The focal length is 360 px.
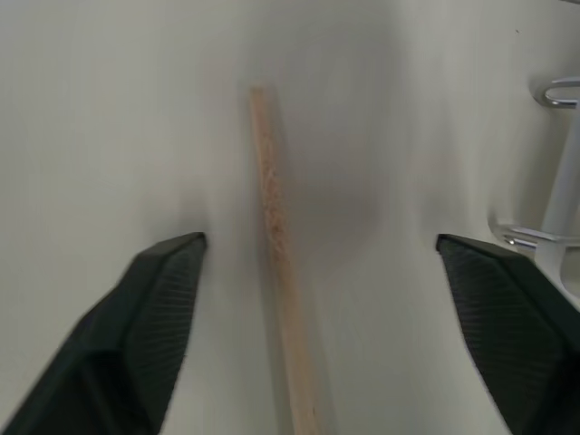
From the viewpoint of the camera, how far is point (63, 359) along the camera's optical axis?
0.06 m

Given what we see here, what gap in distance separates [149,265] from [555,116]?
0.494 feet

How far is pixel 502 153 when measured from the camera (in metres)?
0.13

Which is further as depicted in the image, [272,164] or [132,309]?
[272,164]

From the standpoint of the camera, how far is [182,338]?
0.264 feet

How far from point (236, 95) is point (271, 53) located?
0.061 ft

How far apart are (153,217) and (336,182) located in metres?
0.06

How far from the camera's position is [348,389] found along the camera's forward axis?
110 mm

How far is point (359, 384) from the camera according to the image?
110 mm

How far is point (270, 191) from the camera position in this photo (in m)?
0.11

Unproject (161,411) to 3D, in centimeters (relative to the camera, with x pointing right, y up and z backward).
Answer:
(-2.5, -3.8, -7.0)

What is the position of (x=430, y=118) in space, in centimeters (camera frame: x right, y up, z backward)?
(4.9, 3.6, -12.5)

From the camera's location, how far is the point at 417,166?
122mm

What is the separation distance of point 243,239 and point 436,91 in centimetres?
8.6

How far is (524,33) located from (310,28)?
7.9 centimetres

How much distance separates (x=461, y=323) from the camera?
0.09 meters

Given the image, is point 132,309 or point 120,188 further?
point 120,188

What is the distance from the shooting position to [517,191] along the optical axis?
129mm

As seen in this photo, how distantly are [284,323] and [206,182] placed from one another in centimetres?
4.8

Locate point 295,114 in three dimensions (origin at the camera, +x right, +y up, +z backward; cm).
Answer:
(0.2, 3.3, -11.4)
